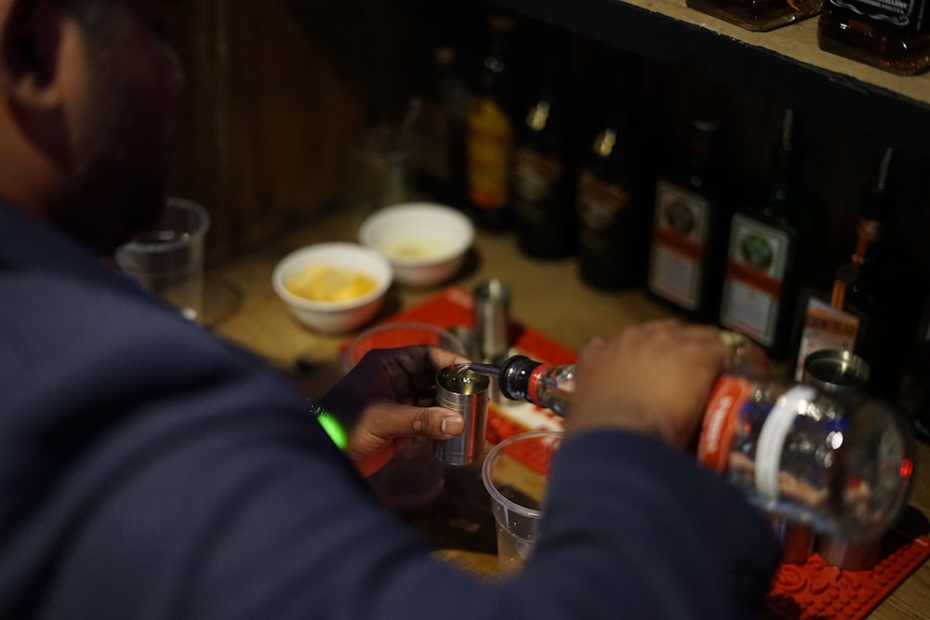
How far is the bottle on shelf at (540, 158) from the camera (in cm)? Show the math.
Endpoints: (551, 30), (555, 258)
Physical size ~ 29.7 cm
Size in the image = sqrt((555 - 551)**2 + (258 - 30)**2) = 228 px
Focal length ~ 1060 px
Distance = focal length * physical size / size in the image = 1060 * 29.7 / 228 = 138.1 cm
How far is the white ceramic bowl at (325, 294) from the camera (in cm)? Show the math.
Endpoints: (272, 283), (392, 283)
Physical size ~ 15.5 cm
Size in the image = 392 - 272 = 120 px
Distance = focal length * physical size / size in the image = 1060 * 15.5 / 120 = 136.9 cm
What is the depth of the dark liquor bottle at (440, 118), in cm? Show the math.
Endpoints: (437, 47), (436, 199)
Physical size ~ 22.7 cm
Size in the image = sqrt((437 - 436)**2 + (199 - 47)**2) = 152 px
Distance = focal length * physical size / size in the image = 1060 * 22.7 / 152 = 158.3 cm
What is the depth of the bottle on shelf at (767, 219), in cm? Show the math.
Endpoints: (794, 112), (735, 332)
Physical size ~ 25.4 cm
Size in the image = sqrt((794 - 735)**2 + (332 - 112)**2) = 228 px
Distance = focal length * physical size / size in the image = 1060 * 25.4 / 228 = 118.1 cm
